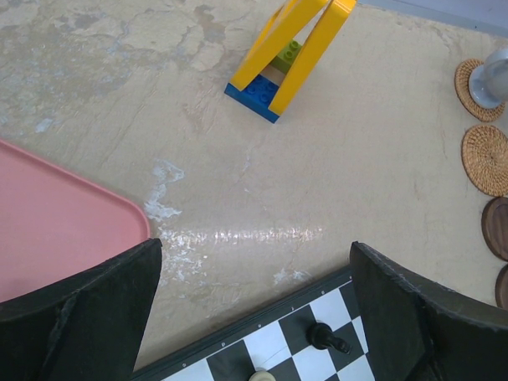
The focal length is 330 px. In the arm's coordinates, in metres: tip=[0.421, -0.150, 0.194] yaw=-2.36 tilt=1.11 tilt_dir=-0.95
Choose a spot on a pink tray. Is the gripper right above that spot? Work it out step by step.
Pink tray: at (64, 224)
Spot straight below the gripper: (204, 262)
Offset right in the image: about -0.121 m
Offset up in the image: about 0.030 m
Image right, in the arm's axes = (cos(yaw), sin(yaw)) = (cos(-2.36), sin(-2.36)) = (-0.710, -0.704)
Image up, in the arm's axes = (-sin(yaw), cos(yaw)) = (0.704, -0.710)
Move = offset right * image right + offset up * image up = -0.121 * (-0.710, -0.704) + 0.030 * (0.704, -0.710) = (0.107, 0.064) m
Goal = tip + move = (0.421, -0.150) + (0.107, 0.064) = (0.528, -0.086) m
Length of the move = sqrt(0.107^2 + 0.064^2) = 0.125 m
Lined up (within 0.02 m)? 0.125 >= 0.02, so no
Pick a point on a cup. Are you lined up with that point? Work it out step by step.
Cup: at (506, 76)
Spot straight below the gripper: (204, 262)
Offset right in the image: about 0.362 m
Offset up in the image: about 0.234 m
Image right, in the arm's axes = (cos(yaw), sin(yaw)) = (cos(-2.36), sin(-2.36)) = (-0.710, -0.704)
Image up, in the arm's axes = (-sin(yaw), cos(yaw)) = (0.704, -0.710)
Move = offset right * image right + offset up * image up = 0.362 * (-0.710, -0.704) + 0.234 * (0.704, -0.710) = (-0.092, -0.421) m
Goal = tip + move = (0.421, -0.150) + (-0.092, -0.421) = (0.329, -0.571) m
Length of the move = sqrt((-0.092)^2 + (-0.421)^2) = 0.431 m
Lined up (within 0.02 m)? 0.431 >= 0.02, so no
